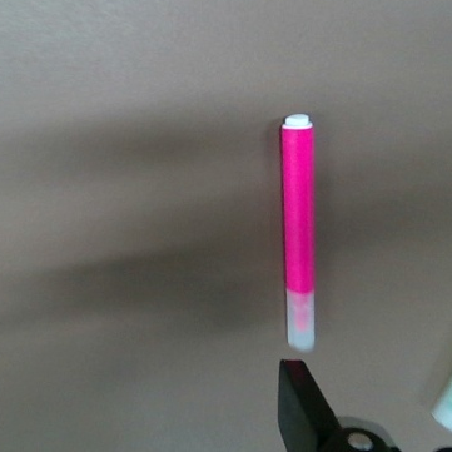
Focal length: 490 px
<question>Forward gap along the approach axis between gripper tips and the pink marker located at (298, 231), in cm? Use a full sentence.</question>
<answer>For the fingertips to be even with the pink marker located at (298, 231), the arm must advance 9.8 cm.</answer>
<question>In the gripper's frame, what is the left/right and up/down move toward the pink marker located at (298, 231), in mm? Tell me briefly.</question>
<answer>Shift 80 mm right and 30 mm up.</answer>
